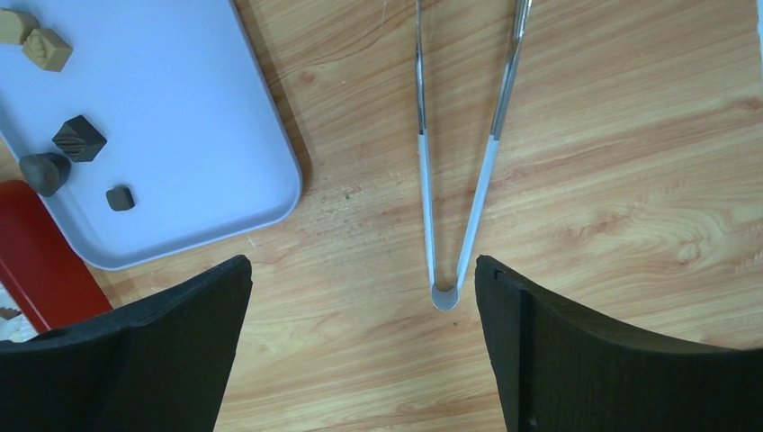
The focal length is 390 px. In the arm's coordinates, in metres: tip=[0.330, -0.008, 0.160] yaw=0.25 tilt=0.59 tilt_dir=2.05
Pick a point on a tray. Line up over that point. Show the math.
Tray: pixel (160, 78)
Going straight down, the gripper lands at: (399, 184)
Error right in the image ≈ -0.174 m
Error up in the image ≈ 0.075 m
Image right, in the arm's axes = (cos(yaw), sin(yaw)) = (cos(0.25), sin(0.25)) = (0.969, 0.247)
Image up, in the arm's axes = (-sin(yaw), cos(yaw)) = (-0.247, 0.969)
Move = error right * image right + error up * image up = -0.174 * (0.969, 0.247) + 0.075 * (-0.247, 0.969) = (-0.187, 0.030) m
Target = tip + move = (0.330, -0.008) + (-0.187, 0.030) = (0.143, 0.022) m
Length of the move = sqrt((-0.187)^2 + 0.030^2) = 0.189 m
Lined up before moving (within 0.02 m)? 0.189 >= 0.02, so no
